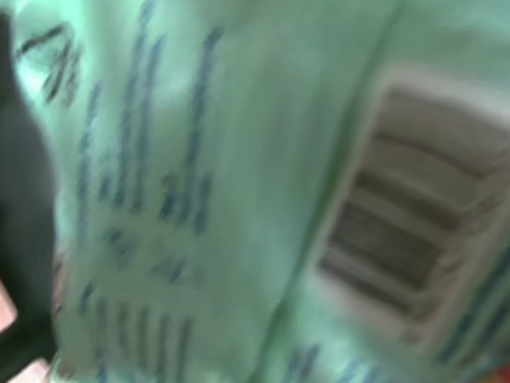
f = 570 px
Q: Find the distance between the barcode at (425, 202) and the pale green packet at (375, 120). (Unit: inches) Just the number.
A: 0.4
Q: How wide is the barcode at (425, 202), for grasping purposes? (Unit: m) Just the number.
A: 0.015
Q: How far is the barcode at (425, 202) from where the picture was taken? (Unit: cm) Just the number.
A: 5.7
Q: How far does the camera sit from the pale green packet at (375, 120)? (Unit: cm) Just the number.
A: 5.5
